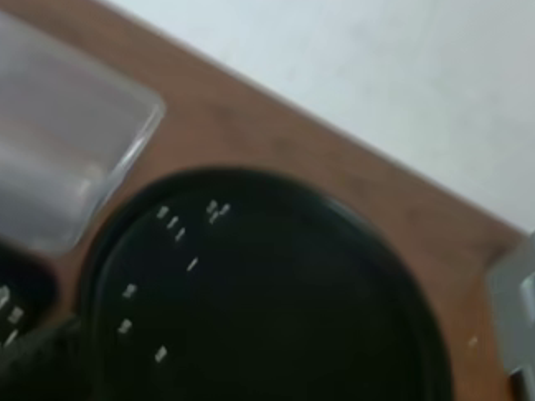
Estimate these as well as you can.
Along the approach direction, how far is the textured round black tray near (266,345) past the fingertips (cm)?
Approximately 27.5 centimetres.
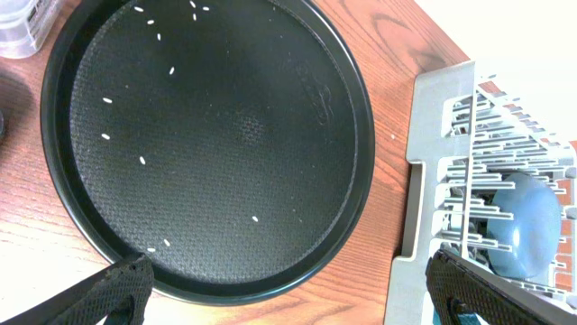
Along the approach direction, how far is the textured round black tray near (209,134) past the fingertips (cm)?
Approximately 21.2 centimetres.
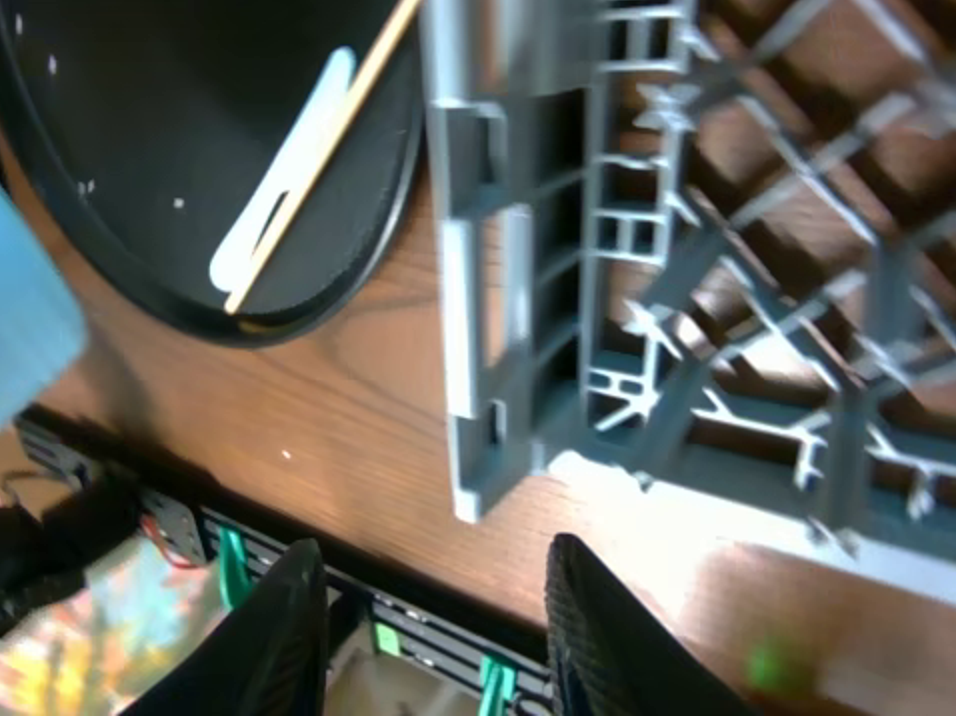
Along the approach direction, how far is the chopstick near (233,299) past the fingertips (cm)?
Approximately 30.3 centimetres.
